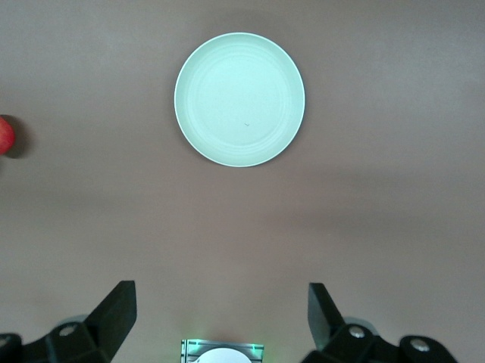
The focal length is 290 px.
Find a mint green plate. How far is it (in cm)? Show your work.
Position in the image: (240, 99)
Edges: (239, 32), (239, 167)
Apparent size = 167 - 32 = 135 px
True size ≈ 22.9 cm
Distance from the camera = focal length × true size / apparent size = 290 × 22.9 / 135 = 49.2 cm
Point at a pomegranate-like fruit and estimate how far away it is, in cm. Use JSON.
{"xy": [4, 136], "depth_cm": 50.7}
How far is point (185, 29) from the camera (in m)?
0.497
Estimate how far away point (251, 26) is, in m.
0.495
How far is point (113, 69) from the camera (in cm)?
51.5
